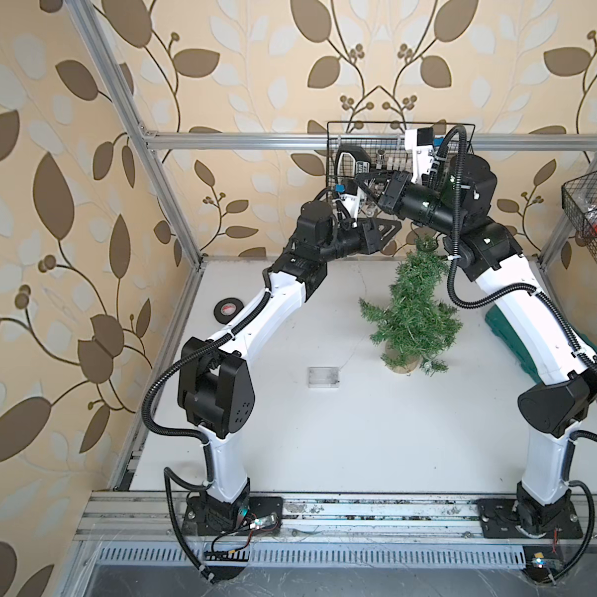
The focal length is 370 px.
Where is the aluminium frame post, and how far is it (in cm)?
(183, 246), 120.2 cm
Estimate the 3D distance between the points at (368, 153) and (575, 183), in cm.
49.2
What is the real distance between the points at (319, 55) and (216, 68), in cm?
23.6
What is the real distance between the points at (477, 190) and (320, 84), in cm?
55.3
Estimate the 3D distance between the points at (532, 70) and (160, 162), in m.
0.956
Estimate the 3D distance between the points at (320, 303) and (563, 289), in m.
0.827
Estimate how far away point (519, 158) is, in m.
0.990
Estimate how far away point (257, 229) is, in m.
1.182
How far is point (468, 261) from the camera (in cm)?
53.0
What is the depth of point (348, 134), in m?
0.938
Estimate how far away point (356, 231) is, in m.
0.709
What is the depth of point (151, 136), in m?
0.925
